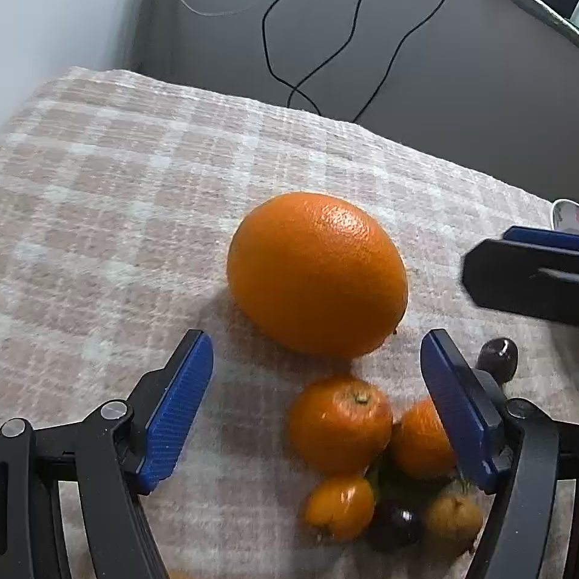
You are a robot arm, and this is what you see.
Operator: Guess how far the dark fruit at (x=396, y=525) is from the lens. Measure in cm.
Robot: It's 10.4 cm away.
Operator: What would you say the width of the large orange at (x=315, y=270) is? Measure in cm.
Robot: 7.3 cm, roughly.
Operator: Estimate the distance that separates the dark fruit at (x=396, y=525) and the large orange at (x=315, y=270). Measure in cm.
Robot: Roughly 10.1 cm.
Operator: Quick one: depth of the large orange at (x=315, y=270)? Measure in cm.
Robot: About 12.8 cm from the camera.
